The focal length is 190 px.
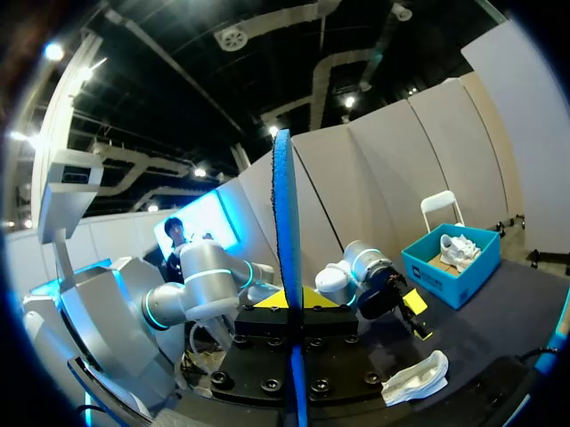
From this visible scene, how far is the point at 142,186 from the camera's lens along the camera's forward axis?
3657 millimetres

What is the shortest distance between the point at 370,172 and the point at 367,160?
0.429ft

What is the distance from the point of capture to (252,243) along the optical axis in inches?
82.94

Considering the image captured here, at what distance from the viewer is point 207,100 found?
119.72 inches

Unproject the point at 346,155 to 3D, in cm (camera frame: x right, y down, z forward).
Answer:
(51.1, -65.8, 181.5)

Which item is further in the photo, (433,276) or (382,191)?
(382,191)

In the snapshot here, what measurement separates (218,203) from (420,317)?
6.511 ft

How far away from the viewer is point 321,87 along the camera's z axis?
3961 mm

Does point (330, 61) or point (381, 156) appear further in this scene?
point (330, 61)

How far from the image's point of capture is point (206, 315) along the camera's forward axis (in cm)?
35.5

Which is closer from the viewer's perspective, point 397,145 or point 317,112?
point 397,145

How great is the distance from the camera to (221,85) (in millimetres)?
2856

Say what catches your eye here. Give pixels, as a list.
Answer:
- insole [285, 231]
- shoe [414, 378]

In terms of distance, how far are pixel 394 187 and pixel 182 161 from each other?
15.725ft

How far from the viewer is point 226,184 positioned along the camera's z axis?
204.8cm

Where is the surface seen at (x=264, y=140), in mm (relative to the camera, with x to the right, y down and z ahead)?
(-944, -2266, 5071)

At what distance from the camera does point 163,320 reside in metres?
0.355

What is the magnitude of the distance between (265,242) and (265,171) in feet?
2.664
